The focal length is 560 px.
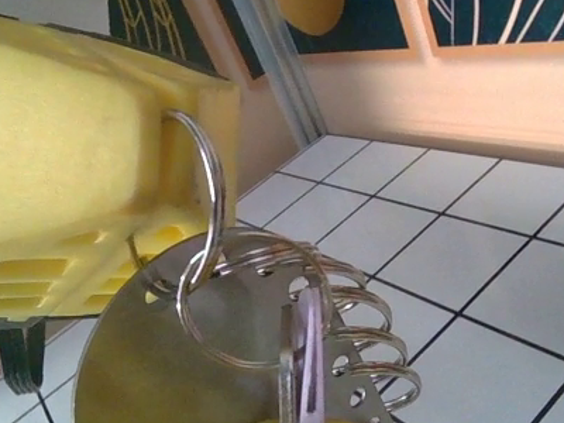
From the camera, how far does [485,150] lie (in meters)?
0.613

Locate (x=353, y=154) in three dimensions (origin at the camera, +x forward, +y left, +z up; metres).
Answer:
(0.734, -0.093, 0.074)

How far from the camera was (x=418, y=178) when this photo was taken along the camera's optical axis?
2.030 feet

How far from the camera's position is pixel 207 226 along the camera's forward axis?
0.252 ft

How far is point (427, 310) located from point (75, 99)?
1.354 ft

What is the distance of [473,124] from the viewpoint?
0.619 meters

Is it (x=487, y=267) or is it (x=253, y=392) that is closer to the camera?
(x=253, y=392)

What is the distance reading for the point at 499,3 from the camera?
512mm

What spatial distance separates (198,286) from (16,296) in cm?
3.1

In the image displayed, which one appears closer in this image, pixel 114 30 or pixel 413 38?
pixel 413 38

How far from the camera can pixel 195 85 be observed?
0.080 m

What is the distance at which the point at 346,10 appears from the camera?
0.677 meters

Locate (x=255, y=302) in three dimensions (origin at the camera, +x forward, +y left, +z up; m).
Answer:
(0.086, 0.004, -0.014)

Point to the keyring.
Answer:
[210, 205]

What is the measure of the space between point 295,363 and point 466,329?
371 millimetres

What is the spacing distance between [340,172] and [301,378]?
0.641 meters

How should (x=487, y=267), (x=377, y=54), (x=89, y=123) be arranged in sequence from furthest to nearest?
(x=377, y=54) → (x=487, y=267) → (x=89, y=123)

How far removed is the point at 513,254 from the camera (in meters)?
0.456

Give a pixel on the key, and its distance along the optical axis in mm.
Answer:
[309, 396], 70 mm
